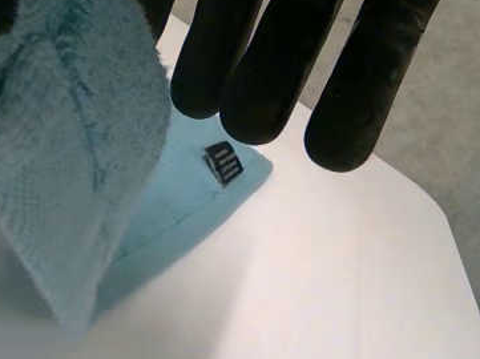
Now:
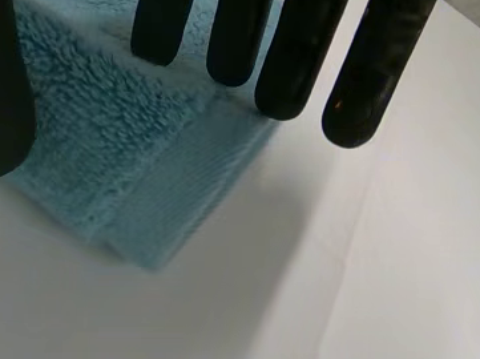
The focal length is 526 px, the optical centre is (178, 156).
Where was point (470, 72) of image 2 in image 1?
[409, 250]
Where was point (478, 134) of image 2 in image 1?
[432, 346]
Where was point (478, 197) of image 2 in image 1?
out of view
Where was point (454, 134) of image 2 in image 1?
out of view
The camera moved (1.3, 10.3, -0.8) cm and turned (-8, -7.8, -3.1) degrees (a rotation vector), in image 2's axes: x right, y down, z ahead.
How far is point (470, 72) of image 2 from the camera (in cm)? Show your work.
Match in image 1: (409, 250)
Lens distortion: small
With the camera's turn undone = (409, 250) rotated by (8, 7.8, 3.1) degrees = (492, 195)
Parallax in y = 195 - 72 = 123 px
Pixels from centre = 195 - 156 = 39 px
Depth = (focal length × move down - pixels from centre × move ahead) / parallax = (526 × 10.3 - 39 × (-0.8)) / 123 = (5417.8 - (-31.2)) / 123 = 5449 / 123 = 44.3 cm
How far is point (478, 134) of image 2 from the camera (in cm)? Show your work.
Match in image 1: (432, 346)
Lens distortion: small
With the camera's turn undone = (432, 346) rotated by (8, 7.8, 3.1) degrees = (504, 293)
Parallax in y = 293 - 134 = 159 px
Pixels from centre = 293 - 156 = 137 px
Depth = (focal length × move down - pixels from centre × move ahead) / parallax = (526 × 10.3 - 137 × (-0.8)) / 159 = (5417.8 - (-109.6)) / 159 = 5527.4 / 159 = 34.8 cm
